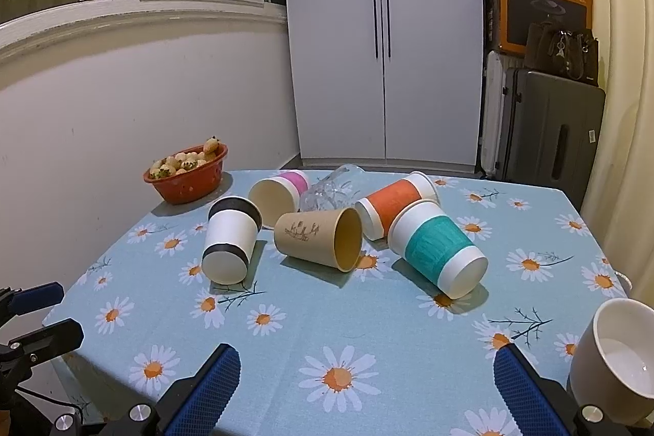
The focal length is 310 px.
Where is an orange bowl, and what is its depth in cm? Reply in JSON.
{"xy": [179, 188], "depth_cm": 49.4}
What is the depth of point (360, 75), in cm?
141.7
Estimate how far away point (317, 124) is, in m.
1.627
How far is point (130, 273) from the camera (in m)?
0.367
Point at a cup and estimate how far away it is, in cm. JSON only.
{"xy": [423, 234], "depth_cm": 30.3}
